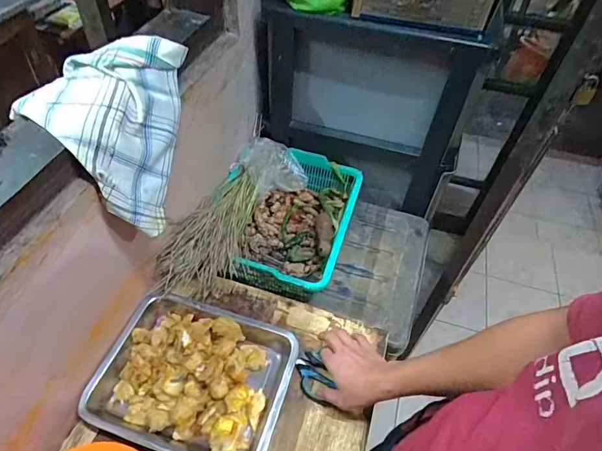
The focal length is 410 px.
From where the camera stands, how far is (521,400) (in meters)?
0.341

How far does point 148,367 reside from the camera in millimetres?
666

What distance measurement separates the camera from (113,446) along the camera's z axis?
58.9 cm

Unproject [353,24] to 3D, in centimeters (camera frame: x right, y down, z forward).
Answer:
(10.9, -41.9, 87.2)

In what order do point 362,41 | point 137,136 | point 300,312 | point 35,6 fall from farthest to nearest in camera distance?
point 35,6 → point 362,41 → point 300,312 → point 137,136

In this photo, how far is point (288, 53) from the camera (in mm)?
954

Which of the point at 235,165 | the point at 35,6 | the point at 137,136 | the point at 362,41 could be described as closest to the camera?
the point at 137,136

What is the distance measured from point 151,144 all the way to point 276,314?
38.5 centimetres

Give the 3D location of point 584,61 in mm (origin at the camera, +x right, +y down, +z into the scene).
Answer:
(445, -258, 670)

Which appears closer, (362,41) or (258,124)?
(362,41)

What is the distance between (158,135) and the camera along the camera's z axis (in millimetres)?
621

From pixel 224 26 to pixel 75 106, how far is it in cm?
41.2

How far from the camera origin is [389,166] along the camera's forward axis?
1.050 meters

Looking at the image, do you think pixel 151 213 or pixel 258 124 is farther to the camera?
pixel 258 124

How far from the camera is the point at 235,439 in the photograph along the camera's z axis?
608 millimetres

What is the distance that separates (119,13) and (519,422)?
2098mm

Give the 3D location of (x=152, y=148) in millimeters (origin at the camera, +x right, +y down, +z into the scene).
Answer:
(-223, -116, 613)

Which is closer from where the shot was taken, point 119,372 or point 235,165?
point 119,372

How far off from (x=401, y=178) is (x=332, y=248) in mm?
308

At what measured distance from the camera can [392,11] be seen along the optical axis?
33.17 inches

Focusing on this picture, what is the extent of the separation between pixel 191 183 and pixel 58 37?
163.3 cm

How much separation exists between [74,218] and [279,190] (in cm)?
55.8

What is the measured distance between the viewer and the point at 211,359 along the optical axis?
67.9cm
